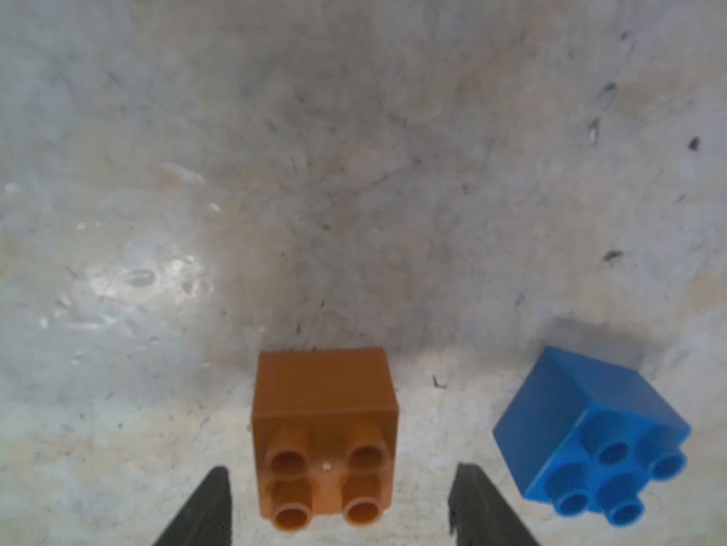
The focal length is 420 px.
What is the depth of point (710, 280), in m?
0.109
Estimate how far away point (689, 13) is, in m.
0.082
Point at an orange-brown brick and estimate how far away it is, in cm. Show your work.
Pixel: (325, 407)
Endpoints: (254, 442), (395, 436)
Size in pixels = sqrt((395 - 254)**2 + (442 - 436)**2) = 141 px
Real size ~ 3.1 cm
Depth = focal length * real size / size in pixels = 420 * 3.1 / 141 = 9.2 cm
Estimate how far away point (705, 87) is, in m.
0.088
